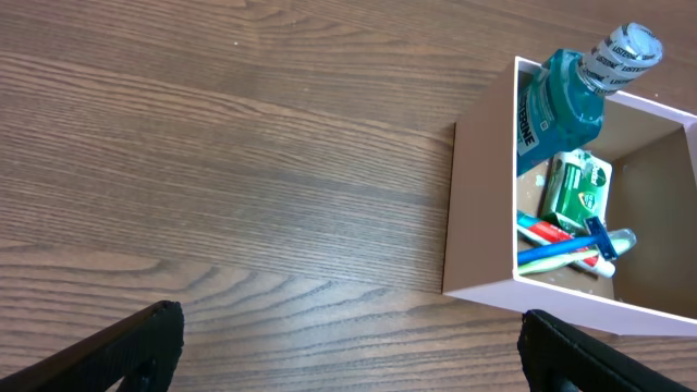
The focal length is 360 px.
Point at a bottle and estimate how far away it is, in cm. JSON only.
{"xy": [579, 76], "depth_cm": 23.8}
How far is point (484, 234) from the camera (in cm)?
27.8
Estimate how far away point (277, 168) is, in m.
0.321
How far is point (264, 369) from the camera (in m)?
0.263
